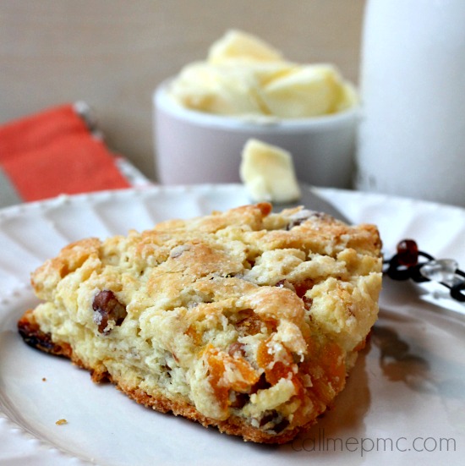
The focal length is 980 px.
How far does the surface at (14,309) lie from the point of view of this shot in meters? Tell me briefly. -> 0.299m.
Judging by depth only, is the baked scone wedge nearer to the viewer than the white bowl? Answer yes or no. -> Yes
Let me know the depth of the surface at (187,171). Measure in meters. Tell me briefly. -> Close to 0.421m.
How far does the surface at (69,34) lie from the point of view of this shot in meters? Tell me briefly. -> I'd say 0.523m.
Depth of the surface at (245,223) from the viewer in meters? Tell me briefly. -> I'd say 0.292m.
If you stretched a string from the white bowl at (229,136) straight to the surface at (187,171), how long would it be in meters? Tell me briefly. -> approx 0.031m
